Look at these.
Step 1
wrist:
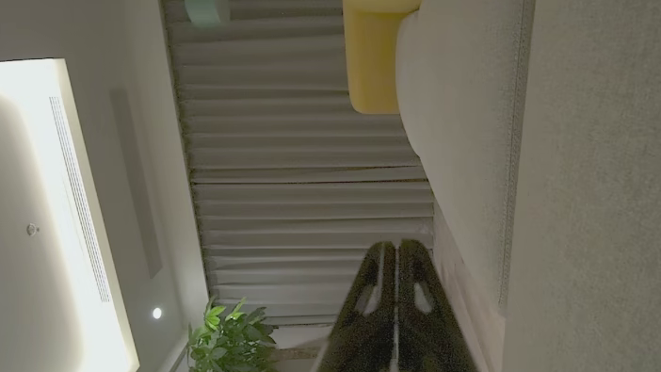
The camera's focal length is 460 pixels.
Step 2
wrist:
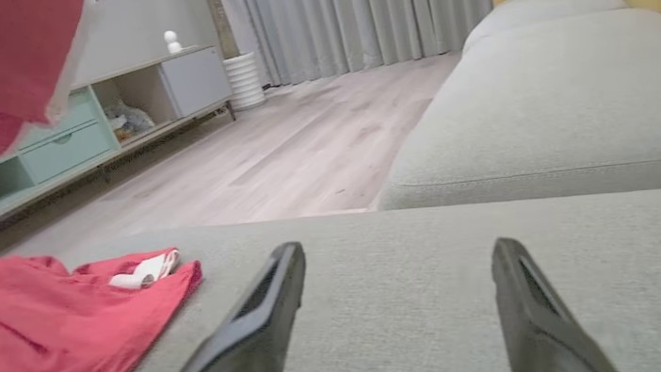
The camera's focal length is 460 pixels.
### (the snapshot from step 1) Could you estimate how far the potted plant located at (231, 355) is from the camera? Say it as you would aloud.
Three hundred forty-eight centimetres.

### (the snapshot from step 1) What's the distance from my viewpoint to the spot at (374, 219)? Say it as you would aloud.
Three hundred ninety-eight centimetres.

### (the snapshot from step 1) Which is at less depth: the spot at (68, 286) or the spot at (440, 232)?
The spot at (68, 286).

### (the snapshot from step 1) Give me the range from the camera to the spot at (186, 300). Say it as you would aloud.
Four hundred thirty-five centimetres.

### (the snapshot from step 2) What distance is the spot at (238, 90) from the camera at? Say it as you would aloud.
Three hundred forty-six centimetres.

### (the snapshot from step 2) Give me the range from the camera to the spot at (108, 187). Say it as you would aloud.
Two hundred forty-seven centimetres.

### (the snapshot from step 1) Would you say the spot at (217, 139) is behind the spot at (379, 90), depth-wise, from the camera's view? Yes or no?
Yes.

